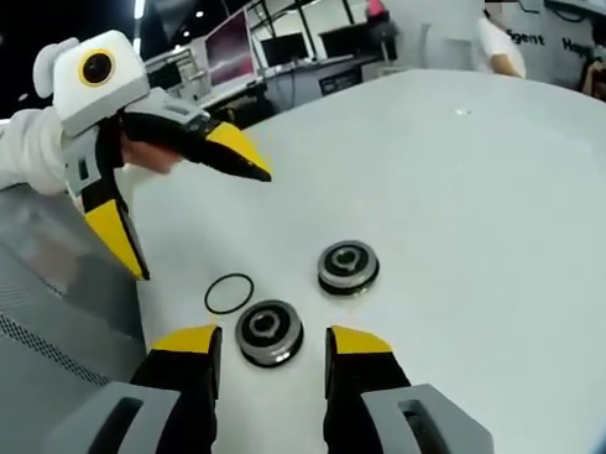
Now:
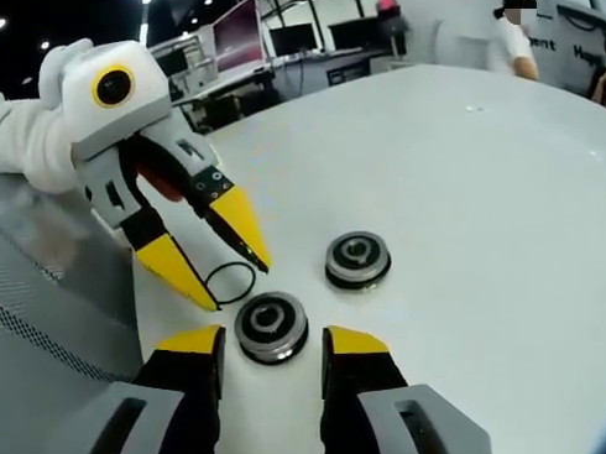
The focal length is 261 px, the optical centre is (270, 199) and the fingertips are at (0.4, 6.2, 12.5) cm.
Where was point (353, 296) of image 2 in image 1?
[344, 301]
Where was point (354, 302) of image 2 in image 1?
[346, 306]
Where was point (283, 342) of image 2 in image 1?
[280, 345]
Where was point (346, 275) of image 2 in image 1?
[337, 282]
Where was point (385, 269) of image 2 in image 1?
[374, 274]
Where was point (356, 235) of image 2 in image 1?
[346, 244]
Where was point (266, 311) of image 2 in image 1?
[263, 318]
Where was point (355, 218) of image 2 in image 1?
[347, 226]
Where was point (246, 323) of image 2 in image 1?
[245, 329]
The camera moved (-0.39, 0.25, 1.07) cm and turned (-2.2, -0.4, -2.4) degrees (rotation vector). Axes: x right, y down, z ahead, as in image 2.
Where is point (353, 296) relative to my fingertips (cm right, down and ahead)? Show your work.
Same point in image 1: (344, 301)
Lens distortion: small
Without the rotation = (344, 301) rotated by (2.2, 0.4, 2.4) degrees = (341, 293)
Shift in x = 341 - 353 = -12 px
Pixels from centre = 341 - 270 = 71 px
Depth = (focal length * move right - pixels from centre * move ahead) / shift = (261 * (-0.39) - 71 * 1.07) / (-12) = (-101.79 - 75.97) / (-12) = -177.76 / (-12) = 14.8 cm
Right of the camera: about 5.1 cm
Down from the camera: about 6.0 cm
From the fingertips = (right, down, depth) - fingertips = (5.1, 6.0, 14.8) - (0.4, 6.2, 12.5) = (4.7, -0.2, 2.3) cm
Between the fingers? no
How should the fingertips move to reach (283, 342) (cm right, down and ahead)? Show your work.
Same point in image 1: (280, 345)
Lens distortion: too large to triangulate
Depth by eye: about 12.2 cm
Right of the camera: about 0.7 cm
Down from the camera: about 7.5 cm
From the fingertips = (right, down, depth) - fingertips = (0.7, 7.5, 12.2) - (0.4, 6.2, 12.5) = (0.3, 1.3, -0.3) cm
Between the fingers? maybe
